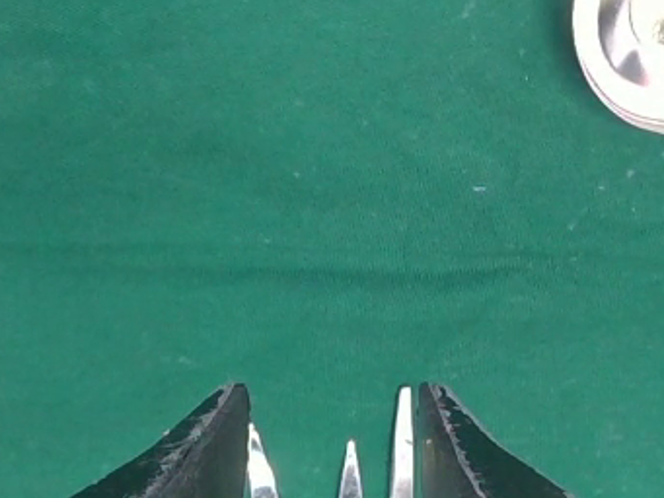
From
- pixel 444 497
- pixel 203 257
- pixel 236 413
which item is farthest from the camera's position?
pixel 203 257

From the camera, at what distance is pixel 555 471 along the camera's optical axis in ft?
0.85

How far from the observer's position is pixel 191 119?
0.22 meters

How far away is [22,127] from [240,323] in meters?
0.08

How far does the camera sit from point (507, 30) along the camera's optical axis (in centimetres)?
21.3

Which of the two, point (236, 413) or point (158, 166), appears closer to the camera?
point (236, 413)

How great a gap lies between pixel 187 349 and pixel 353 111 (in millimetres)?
89

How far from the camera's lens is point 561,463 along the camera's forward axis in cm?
26.0

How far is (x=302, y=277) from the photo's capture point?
233 millimetres

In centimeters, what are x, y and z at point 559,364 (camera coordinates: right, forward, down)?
(7.6, 24.7, 3.9)

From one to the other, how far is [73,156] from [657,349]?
194 millimetres

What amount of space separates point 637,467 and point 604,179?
108 mm

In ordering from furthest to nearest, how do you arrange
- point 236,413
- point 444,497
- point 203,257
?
point 203,257, point 236,413, point 444,497

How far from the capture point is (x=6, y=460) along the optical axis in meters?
0.25

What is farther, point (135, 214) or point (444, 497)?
point (135, 214)

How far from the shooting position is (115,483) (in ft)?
0.31

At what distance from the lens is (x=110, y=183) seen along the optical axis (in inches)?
8.68

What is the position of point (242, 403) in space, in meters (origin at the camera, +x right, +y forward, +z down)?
(-0.016, 0.134, 0.027)

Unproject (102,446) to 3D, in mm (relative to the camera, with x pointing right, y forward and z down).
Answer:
(-74, 246, 64)

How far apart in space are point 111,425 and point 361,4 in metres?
0.15

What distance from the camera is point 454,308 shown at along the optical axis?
0.24 metres

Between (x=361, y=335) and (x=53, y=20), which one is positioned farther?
(x=361, y=335)

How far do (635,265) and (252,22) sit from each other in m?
0.14
